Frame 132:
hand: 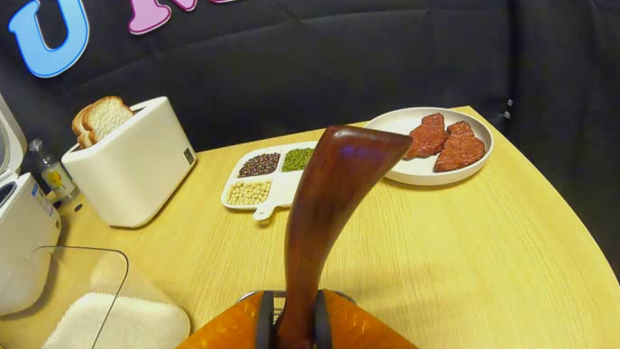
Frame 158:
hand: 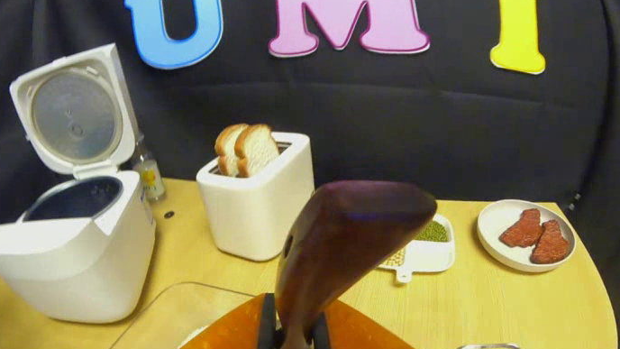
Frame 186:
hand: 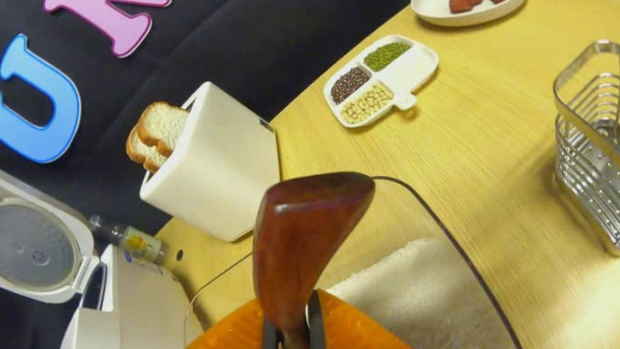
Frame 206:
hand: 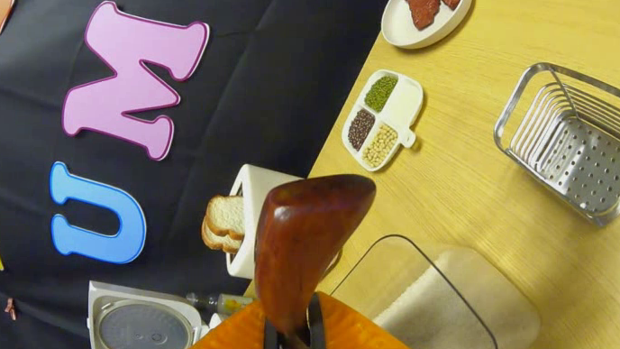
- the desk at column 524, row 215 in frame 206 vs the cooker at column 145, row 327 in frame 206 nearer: The desk
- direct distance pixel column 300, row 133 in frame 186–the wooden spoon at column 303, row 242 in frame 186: 38.0 cm
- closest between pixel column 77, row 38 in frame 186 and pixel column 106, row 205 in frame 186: Pixel column 77, row 38 in frame 186
